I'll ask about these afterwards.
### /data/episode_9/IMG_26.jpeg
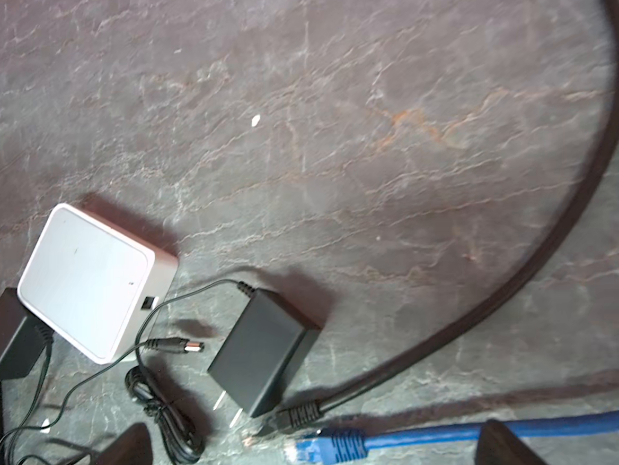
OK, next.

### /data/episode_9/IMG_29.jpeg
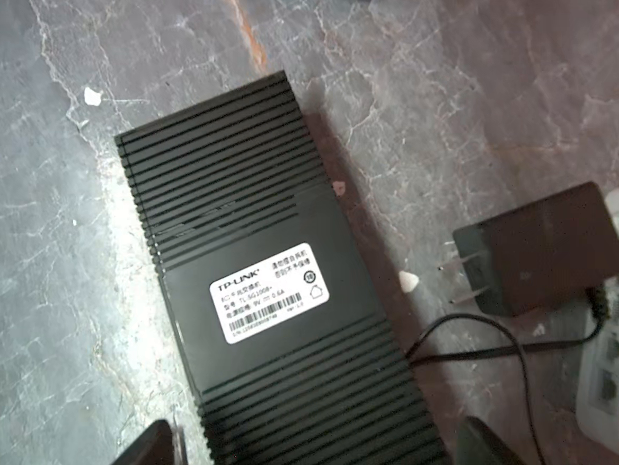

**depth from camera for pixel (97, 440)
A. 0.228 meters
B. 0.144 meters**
B

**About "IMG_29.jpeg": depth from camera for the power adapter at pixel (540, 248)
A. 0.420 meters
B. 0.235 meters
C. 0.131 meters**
C

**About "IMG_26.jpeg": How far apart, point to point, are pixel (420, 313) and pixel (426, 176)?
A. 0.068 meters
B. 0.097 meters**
A

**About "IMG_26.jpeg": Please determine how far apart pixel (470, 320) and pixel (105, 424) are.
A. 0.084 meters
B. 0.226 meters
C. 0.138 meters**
B

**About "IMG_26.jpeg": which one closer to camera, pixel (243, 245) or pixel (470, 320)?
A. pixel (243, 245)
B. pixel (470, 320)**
B

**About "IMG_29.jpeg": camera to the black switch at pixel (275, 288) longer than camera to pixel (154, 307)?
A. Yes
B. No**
B

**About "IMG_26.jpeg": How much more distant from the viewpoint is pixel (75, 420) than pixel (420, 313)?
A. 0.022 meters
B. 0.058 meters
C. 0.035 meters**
B

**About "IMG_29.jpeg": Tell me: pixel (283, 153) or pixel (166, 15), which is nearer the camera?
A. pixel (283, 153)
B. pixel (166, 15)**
A

